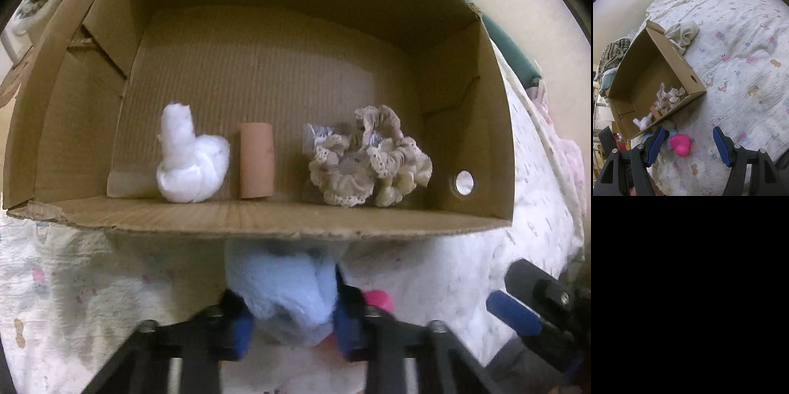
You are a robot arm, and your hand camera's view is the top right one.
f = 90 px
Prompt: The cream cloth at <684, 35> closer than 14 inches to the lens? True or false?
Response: True

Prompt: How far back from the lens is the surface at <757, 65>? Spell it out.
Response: Five inches

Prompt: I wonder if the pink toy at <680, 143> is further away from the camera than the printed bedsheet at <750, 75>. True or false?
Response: True

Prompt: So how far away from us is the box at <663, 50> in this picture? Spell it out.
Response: Five inches

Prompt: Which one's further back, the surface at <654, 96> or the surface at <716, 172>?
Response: The surface at <654, 96>

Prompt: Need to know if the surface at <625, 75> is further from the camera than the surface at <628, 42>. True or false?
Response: False

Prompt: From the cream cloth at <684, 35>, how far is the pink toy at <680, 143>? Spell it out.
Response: Eleven inches

